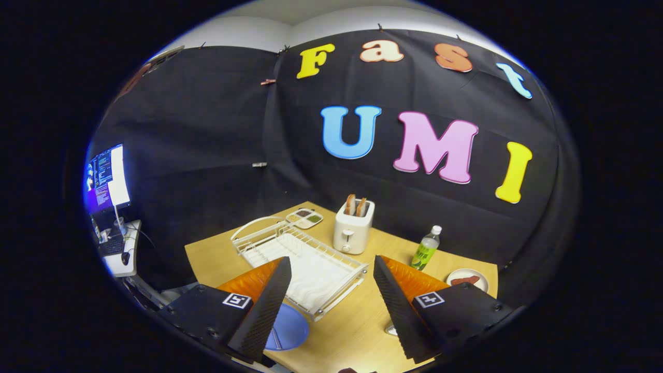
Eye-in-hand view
**Question:** How far is the spot at pixel 366,142 from me, looking through this camera?
**Answer:** 29.0 inches

**Question:** distance camera the dish rack at 305,264
**Answer:** 20.4 inches

**Question:** how far between the dish rack at 305,264 and the spot at pixel 477,155
**Answer:** 31.9 inches

**Question:** The spot at pixel 411,204 from the spot at pixel 346,304, distance?
**Answer:** 21.8 inches

**Question:** Which is the far one, the spot at pixel 391,105 or the spot at pixel 329,196?
**Answer:** the spot at pixel 329,196

